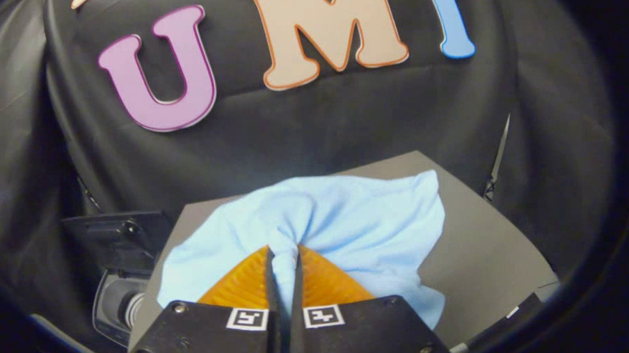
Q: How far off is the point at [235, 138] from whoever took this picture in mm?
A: 469 mm
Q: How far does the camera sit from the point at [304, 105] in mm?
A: 445 mm
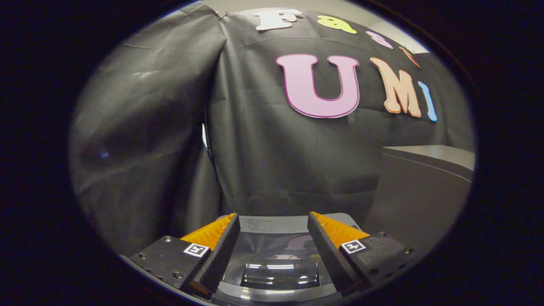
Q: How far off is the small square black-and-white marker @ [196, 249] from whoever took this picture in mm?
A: 58 mm
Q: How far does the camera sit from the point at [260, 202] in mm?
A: 519 mm
